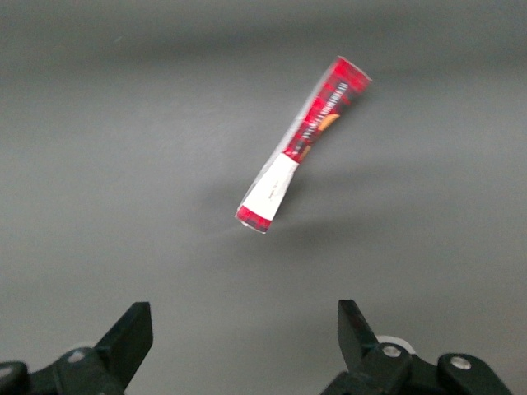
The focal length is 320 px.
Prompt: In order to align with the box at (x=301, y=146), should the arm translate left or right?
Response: Right.

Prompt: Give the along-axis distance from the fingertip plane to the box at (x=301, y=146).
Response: 20.1 centimetres.

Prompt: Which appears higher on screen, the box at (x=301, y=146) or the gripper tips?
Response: The box at (x=301, y=146).

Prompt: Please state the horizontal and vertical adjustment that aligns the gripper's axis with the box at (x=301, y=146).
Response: Right 5.2 centimetres, up 8.0 centimetres.

